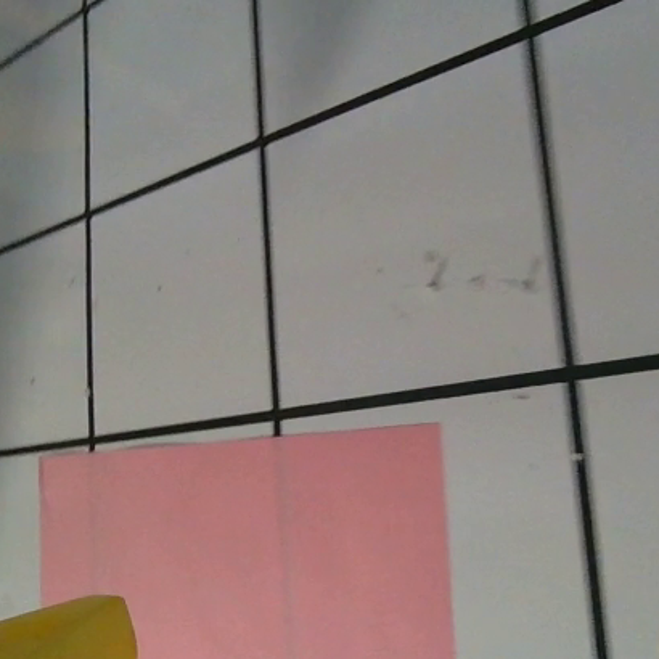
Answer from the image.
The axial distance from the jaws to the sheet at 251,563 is 10.1 centimeters.
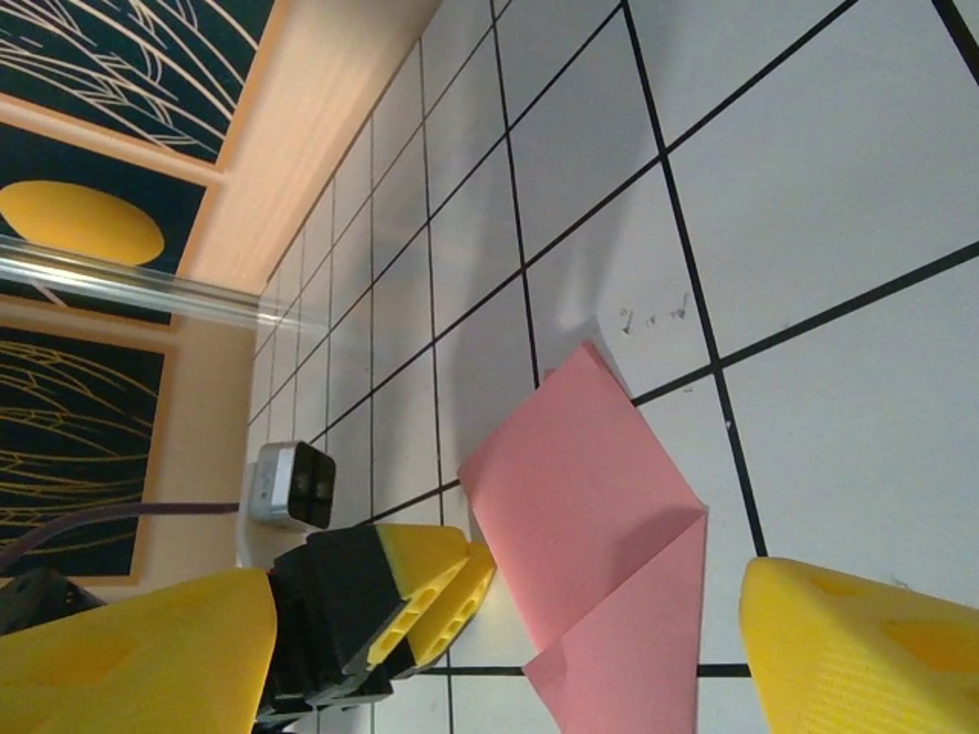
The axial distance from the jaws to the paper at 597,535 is 12.8 centimeters.
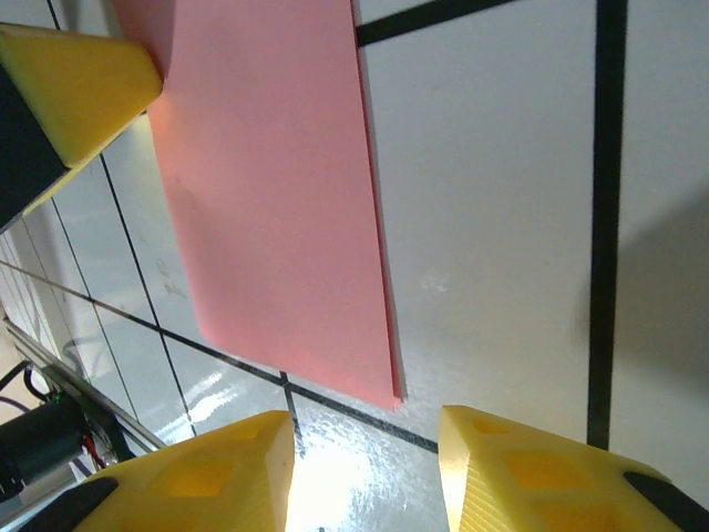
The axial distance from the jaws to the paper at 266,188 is 5.4 centimeters.
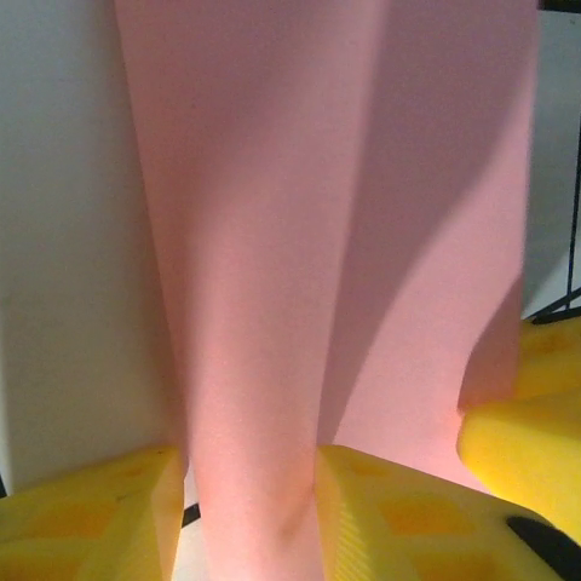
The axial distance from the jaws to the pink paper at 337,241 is 2.4 centimeters.
